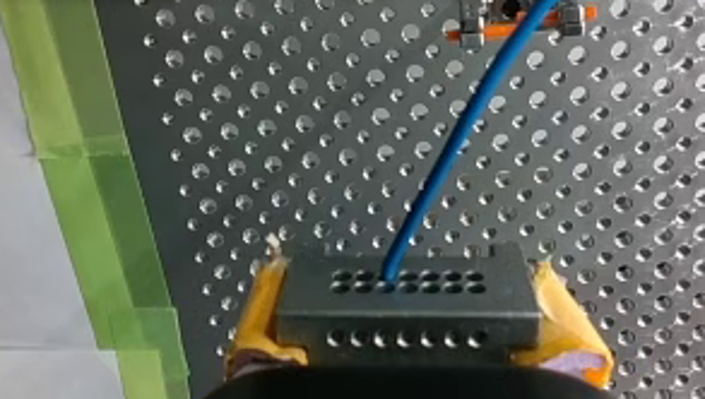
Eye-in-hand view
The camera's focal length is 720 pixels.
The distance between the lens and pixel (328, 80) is 14.4 inches.
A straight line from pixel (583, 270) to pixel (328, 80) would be 6.8 inches long.
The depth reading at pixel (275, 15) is 14.1 inches.
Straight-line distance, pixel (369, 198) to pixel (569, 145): 4.2 inches.
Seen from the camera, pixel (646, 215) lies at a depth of 14.7 inches.
